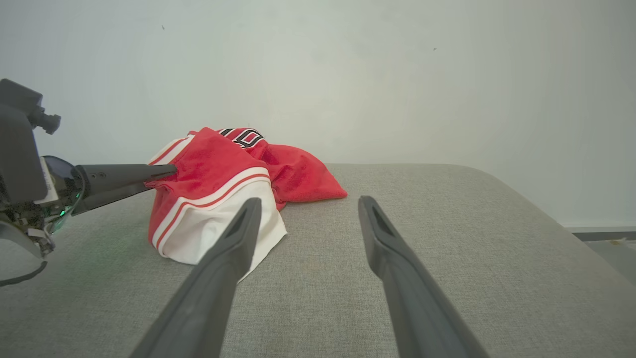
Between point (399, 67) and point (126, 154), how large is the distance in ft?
2.34

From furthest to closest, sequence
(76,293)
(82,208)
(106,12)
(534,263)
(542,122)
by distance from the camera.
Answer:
(542,122)
(106,12)
(534,263)
(76,293)
(82,208)

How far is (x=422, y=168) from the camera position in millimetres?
457

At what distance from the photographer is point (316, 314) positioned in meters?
0.20

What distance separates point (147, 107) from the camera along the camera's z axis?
0.57 metres

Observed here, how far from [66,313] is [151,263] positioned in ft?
0.24

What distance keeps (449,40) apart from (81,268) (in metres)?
0.71

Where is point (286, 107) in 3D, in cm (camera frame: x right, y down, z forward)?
(-7.5, -21.4, 57.2)

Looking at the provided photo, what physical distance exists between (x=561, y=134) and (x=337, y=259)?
28.58 inches

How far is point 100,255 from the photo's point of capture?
0.25m

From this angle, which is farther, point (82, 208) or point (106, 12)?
point (106, 12)

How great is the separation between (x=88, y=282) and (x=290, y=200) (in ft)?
0.71

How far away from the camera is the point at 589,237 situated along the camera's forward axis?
715mm

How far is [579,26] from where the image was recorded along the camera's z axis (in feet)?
1.56

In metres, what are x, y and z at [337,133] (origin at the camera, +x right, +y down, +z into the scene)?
(0.047, -0.161, 0.601)

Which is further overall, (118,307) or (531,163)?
(531,163)

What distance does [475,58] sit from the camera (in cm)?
51.8

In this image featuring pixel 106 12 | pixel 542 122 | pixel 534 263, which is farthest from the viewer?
pixel 542 122

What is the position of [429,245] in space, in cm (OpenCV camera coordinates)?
(12.4, 5.4, 26.9)

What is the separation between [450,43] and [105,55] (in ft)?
2.48

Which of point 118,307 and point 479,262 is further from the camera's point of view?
point 479,262

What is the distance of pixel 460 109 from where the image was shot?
57.0 cm

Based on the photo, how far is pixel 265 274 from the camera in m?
0.23
